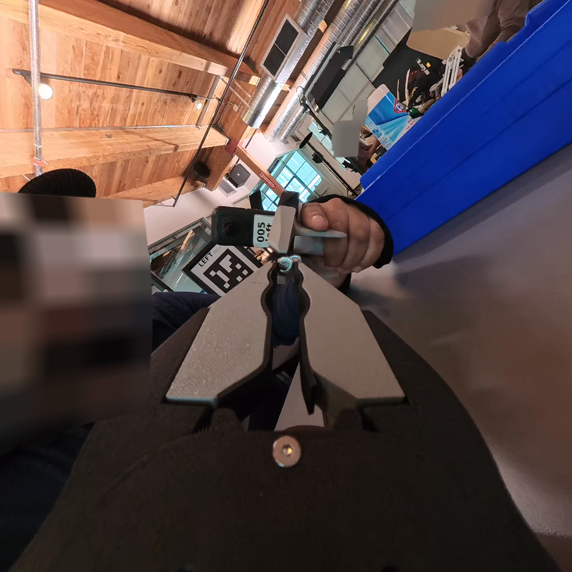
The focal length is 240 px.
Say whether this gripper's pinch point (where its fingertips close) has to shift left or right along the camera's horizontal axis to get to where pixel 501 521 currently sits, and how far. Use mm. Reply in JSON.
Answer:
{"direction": "right", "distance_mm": 40}

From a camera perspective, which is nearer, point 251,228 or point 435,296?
point 435,296

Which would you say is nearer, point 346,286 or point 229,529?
point 229,529

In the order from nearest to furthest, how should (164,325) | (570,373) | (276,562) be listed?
(276,562) < (570,373) < (164,325)

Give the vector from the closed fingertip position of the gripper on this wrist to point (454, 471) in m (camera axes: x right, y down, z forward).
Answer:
(0.036, 0.053, -0.103)

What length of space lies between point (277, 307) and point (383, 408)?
15.05 inches

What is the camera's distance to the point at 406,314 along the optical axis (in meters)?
0.235

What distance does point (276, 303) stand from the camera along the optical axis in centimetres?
44.4

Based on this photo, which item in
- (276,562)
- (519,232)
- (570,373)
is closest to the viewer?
(276,562)

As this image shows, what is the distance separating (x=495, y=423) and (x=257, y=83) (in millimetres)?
5402

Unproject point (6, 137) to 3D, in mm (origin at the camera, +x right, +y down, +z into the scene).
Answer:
(-2637, -1399, 2266)

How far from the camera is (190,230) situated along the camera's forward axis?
493.3cm

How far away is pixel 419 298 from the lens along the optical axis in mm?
238

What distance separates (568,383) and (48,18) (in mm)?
3172

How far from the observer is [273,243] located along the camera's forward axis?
6.22 inches

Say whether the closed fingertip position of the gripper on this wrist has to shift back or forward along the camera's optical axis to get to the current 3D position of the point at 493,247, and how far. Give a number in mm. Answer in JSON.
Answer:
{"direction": "forward", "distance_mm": 55}

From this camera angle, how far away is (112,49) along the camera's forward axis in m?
2.449

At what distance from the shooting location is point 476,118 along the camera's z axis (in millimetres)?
232

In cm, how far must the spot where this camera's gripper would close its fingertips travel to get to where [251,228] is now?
15.2

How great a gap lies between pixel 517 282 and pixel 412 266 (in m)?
0.126

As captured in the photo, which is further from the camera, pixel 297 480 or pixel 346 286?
pixel 346 286

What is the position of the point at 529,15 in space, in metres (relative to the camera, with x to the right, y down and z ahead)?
(0.305, -0.340, 0.301)

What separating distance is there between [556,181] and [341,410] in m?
0.288

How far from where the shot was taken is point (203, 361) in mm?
74

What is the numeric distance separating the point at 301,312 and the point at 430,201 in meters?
0.272

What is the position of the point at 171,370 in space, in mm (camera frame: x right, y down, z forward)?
(-34, 25, 71)

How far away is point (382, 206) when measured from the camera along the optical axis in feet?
1.009
